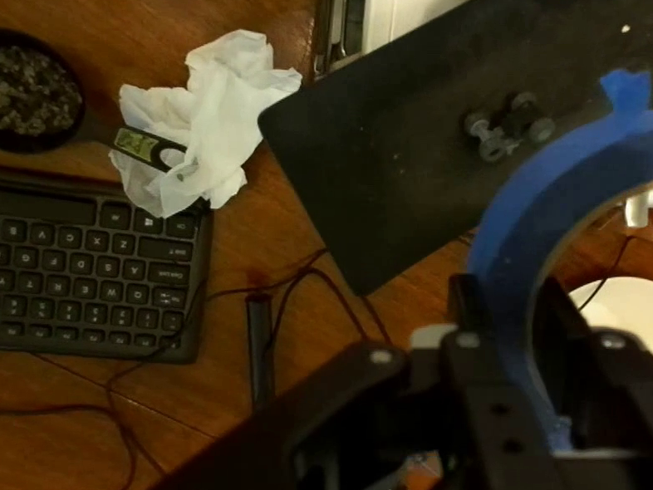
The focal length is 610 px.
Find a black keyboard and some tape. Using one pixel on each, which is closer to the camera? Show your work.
Black keyboard: pixel (12, 261), depth: about 45.8 cm
Tape: pixel (643, 149), depth: about 14.0 cm
Depths: 14.0 < 45.8
Closer: tape
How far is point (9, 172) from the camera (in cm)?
45.6
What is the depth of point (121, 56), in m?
0.457
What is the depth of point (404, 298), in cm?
55.4
